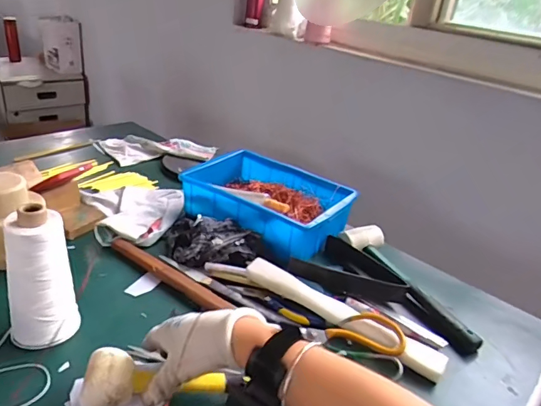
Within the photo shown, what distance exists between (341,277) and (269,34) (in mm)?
1065

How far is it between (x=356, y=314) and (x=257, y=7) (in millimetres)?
1266

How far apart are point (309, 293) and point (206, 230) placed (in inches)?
7.93

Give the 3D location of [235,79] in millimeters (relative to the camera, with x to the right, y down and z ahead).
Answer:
(-134, -466, 1676)

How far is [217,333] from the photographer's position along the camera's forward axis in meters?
0.40

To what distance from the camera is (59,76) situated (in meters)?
2.51

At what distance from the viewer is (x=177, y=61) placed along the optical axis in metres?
1.89

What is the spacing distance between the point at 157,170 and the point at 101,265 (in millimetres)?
391

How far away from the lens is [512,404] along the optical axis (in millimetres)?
553

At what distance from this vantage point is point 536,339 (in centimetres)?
66.8

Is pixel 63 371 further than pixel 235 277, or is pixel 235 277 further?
pixel 235 277

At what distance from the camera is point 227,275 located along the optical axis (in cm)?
68.7

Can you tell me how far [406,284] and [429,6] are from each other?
86.4 centimetres

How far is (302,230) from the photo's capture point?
2.365 ft

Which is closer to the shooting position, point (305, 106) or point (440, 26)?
point (440, 26)

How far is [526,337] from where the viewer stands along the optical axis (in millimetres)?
674

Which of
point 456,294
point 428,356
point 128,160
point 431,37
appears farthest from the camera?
point 431,37

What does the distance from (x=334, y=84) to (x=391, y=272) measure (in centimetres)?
83.4

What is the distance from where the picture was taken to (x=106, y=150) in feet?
3.68

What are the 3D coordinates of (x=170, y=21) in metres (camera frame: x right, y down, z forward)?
(-0.420, -0.758, 1.850)

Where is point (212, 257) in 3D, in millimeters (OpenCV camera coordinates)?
(-93, 87, 707)

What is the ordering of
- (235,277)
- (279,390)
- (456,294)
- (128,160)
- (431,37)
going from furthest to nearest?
1. (431,37)
2. (128,160)
3. (456,294)
4. (235,277)
5. (279,390)

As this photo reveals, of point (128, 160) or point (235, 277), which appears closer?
point (235, 277)
